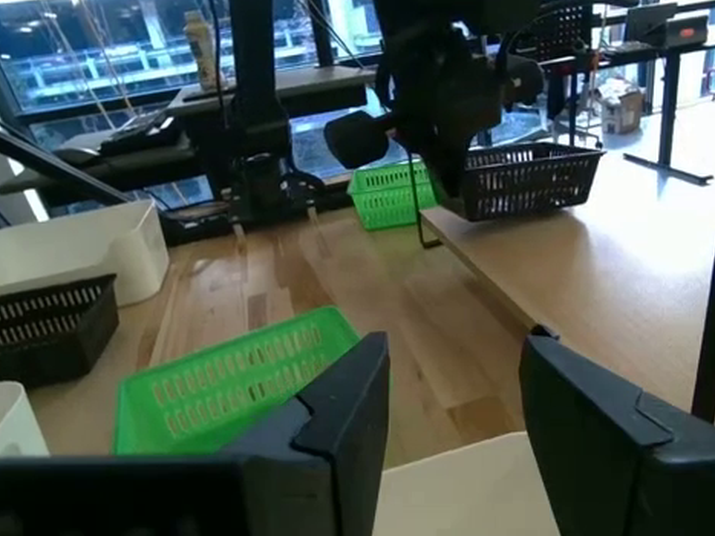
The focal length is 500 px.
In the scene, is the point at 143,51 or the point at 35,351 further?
the point at 143,51

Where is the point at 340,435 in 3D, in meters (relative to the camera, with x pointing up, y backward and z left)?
(-0.021, -0.063, 0.002)

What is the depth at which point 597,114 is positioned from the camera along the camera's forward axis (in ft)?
11.483

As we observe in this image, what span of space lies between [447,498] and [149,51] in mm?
3670

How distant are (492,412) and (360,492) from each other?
0.908 ft

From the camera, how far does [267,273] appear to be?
595 millimetres

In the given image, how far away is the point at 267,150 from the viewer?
2.341ft

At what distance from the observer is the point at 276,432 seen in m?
0.064

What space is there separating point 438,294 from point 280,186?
0.355m

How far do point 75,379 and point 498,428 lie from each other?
0.364m

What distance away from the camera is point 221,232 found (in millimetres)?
746

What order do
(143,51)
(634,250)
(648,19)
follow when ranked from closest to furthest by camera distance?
(634,250), (648,19), (143,51)

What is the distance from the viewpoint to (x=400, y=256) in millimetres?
571

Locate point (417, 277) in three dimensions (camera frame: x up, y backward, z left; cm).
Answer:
(-1.0, -51.7, -6.4)

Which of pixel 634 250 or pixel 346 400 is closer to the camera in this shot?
pixel 346 400

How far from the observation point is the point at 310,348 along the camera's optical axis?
1.227ft

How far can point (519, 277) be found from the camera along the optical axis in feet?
1.287

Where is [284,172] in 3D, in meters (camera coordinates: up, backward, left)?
(0.141, -0.751, 0.106)

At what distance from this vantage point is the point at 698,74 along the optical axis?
12.436 feet

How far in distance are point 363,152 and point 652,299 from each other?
24.6 centimetres

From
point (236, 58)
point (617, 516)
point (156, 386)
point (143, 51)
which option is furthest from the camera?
point (143, 51)

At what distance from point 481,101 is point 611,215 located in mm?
196

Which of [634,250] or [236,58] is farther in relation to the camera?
[236,58]
